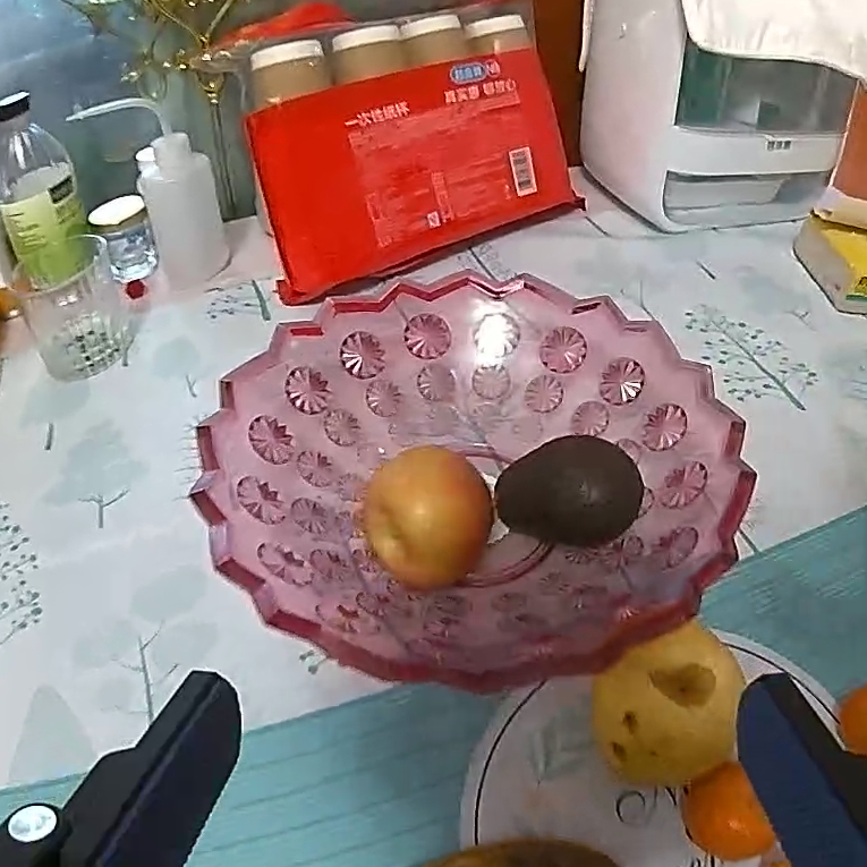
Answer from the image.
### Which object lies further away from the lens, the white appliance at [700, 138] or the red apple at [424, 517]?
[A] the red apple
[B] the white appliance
[B] the white appliance

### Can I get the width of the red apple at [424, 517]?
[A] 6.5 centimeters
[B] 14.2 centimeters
[A] 6.5 centimeters

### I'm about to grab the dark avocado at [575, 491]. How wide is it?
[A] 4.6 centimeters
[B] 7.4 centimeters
[B] 7.4 centimeters

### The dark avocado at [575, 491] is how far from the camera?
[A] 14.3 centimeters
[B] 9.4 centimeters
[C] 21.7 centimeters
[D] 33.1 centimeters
[D] 33.1 centimeters

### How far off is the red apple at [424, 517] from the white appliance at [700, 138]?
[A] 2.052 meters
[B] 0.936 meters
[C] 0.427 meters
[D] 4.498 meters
[C] 0.427 meters

